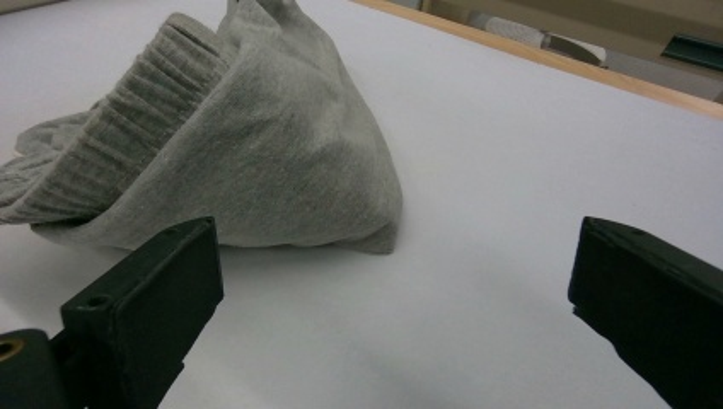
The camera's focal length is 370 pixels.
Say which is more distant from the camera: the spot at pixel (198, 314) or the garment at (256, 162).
It's the garment at (256, 162).
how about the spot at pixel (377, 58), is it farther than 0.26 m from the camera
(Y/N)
Y
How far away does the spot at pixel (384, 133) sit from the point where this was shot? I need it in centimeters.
About 26.0 cm from the camera.
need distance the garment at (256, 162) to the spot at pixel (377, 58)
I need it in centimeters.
Looks like 24.1 cm.
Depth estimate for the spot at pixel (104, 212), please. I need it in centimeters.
Depth: 13.0 cm.
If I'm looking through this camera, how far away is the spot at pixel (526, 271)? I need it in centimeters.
Approximately 18.7 cm.
